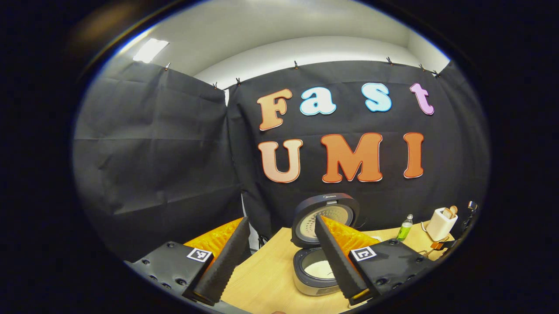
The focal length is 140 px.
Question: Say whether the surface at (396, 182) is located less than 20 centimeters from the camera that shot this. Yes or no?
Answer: no

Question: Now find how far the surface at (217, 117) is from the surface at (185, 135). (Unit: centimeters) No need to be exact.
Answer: 37 centimeters

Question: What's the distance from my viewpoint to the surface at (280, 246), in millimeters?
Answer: 645 millimeters

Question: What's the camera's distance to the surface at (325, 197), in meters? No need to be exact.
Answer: 0.36 meters

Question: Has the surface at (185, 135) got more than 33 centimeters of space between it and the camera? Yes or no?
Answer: yes

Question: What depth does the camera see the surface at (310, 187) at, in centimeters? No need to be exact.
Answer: 85 centimeters

